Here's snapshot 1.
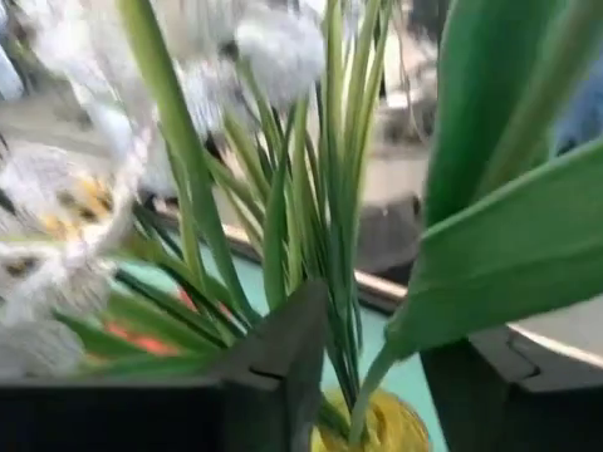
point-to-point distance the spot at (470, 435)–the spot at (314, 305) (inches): 1.6
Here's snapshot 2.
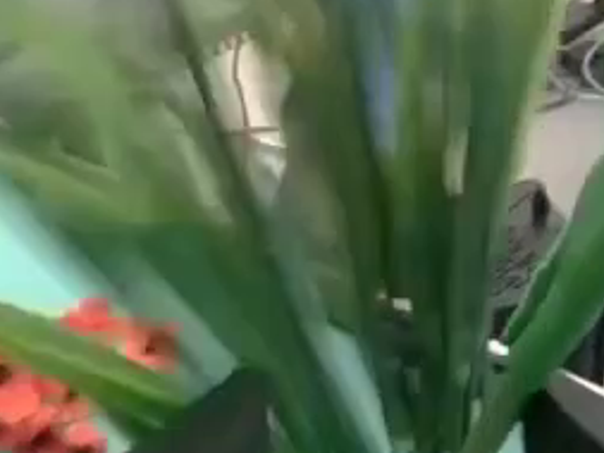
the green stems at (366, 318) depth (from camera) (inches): 4.4
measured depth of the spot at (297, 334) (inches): 4.4
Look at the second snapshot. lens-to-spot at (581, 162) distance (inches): 92.7
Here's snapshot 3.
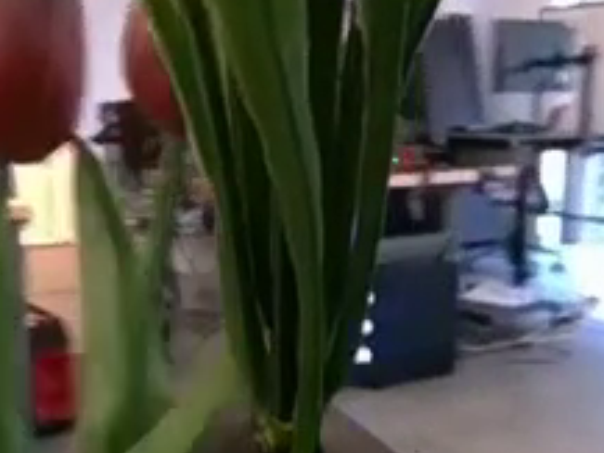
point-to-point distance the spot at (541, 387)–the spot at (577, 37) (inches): 65.0
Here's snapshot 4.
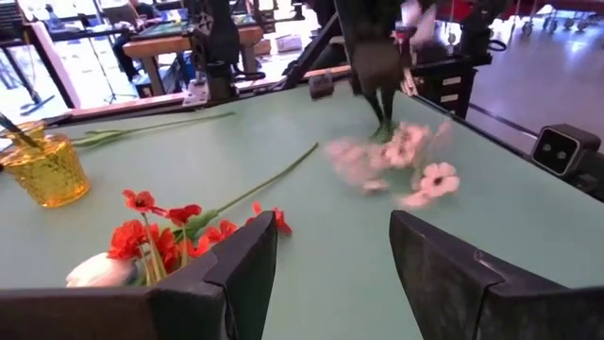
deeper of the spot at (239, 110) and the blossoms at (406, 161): spot at (239, 110)
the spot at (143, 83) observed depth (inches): 92.3
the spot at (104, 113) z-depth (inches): 25.5
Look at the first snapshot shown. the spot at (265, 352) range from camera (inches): 2.6
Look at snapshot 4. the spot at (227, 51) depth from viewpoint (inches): 23.5
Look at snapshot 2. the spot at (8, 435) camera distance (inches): 12.8
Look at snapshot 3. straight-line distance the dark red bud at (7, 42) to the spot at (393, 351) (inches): 145.5
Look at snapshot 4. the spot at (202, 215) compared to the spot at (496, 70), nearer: spot at (202, 215)
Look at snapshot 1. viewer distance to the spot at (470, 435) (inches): 3.1
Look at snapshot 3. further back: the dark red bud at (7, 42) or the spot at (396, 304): spot at (396, 304)
